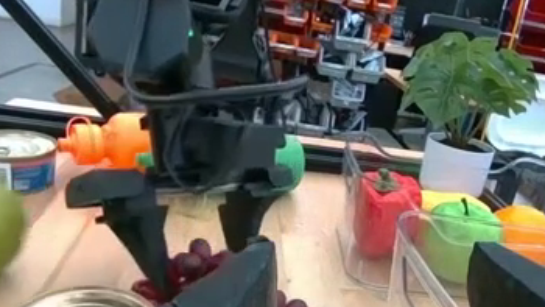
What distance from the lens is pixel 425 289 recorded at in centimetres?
29.1

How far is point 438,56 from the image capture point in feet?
2.129

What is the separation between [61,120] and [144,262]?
0.444m

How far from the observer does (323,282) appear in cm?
45.7

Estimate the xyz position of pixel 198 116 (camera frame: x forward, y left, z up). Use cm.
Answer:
(33.5, 4.7, 2.4)

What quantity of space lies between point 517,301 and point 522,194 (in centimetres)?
67.0

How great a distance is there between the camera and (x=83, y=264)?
0.442 m

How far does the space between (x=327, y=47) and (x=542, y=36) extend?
6.822 feet

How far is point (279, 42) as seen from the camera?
7.538 feet

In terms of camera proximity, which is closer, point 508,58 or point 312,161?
point 508,58

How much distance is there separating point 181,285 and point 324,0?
6.691 feet

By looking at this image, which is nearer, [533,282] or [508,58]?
[533,282]

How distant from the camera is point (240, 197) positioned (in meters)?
0.428

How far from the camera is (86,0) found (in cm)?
337.9

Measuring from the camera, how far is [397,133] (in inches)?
132.48

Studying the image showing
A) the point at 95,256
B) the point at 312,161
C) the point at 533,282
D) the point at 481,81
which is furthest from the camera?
the point at 312,161

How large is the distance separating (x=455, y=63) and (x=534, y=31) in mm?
3314

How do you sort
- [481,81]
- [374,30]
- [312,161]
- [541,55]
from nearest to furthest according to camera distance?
[481,81] → [312,161] → [374,30] → [541,55]

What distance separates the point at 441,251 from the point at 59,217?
0.371 m

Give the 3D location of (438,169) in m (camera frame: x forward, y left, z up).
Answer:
(0.679, -0.230, -0.021)

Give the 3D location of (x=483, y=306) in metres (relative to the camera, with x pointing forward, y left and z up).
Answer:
(0.092, -0.040, -0.029)

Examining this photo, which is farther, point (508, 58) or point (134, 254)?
point (508, 58)

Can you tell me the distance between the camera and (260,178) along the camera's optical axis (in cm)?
42.4
